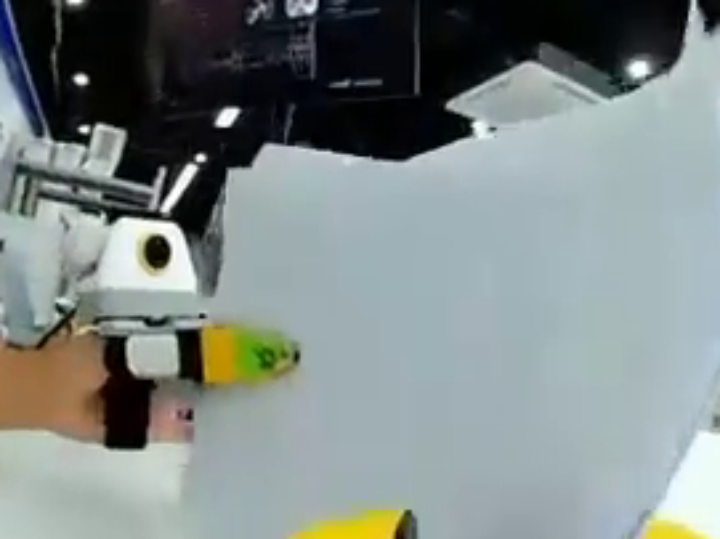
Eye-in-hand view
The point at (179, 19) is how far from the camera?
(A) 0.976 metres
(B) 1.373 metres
(A) 0.976 metres
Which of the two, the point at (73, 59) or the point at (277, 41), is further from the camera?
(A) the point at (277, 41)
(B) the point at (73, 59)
(B) the point at (73, 59)
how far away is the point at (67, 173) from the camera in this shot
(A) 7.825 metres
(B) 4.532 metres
(B) 4.532 metres
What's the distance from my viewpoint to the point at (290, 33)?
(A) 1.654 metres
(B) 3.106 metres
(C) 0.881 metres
(C) 0.881 metres
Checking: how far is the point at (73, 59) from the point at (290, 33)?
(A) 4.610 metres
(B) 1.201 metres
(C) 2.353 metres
(A) 4.610 metres
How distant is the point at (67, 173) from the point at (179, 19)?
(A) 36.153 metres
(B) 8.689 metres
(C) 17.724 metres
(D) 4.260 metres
(D) 4.260 metres
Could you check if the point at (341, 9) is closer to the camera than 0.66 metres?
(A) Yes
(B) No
(B) No
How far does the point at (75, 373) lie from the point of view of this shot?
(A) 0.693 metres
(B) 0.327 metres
(B) 0.327 metres
